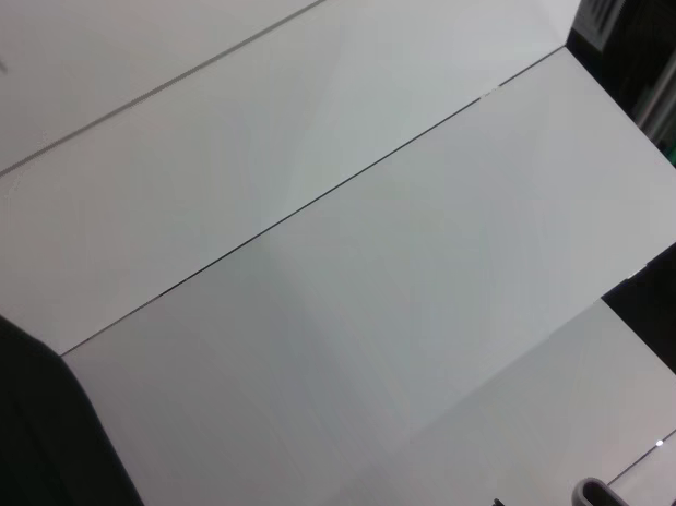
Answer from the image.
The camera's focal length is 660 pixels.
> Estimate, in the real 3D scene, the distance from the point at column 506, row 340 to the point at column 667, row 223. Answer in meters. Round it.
0.35 m
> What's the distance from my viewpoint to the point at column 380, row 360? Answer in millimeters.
1006 mm
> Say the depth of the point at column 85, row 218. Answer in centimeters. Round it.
79 cm
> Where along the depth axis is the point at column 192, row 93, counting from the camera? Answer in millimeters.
748 mm
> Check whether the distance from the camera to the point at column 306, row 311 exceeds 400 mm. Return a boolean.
True
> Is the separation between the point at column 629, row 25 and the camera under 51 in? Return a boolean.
False
